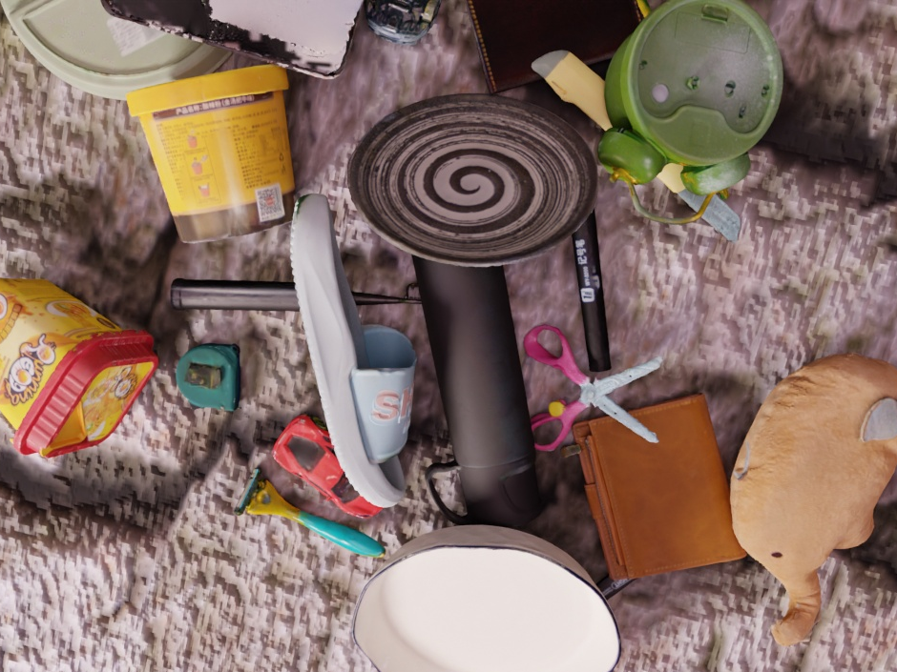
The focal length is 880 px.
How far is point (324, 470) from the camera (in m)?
0.715
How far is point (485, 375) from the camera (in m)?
0.644
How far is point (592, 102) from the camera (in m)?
0.645
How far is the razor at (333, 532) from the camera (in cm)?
74.1
